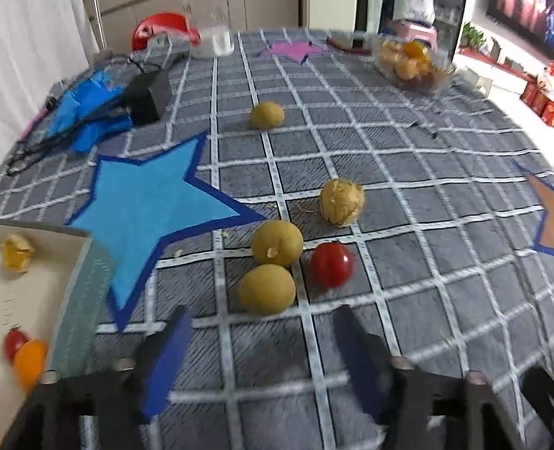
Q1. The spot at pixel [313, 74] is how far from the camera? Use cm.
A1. ~30.2 centimetres

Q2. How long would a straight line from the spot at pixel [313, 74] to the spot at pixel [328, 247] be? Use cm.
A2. ~26.0 centimetres

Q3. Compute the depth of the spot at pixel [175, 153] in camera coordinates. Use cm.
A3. ~21.1 centimetres

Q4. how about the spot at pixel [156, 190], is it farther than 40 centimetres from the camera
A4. no

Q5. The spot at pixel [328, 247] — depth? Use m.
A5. ~0.137 metres

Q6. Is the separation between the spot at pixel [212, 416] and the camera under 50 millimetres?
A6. no

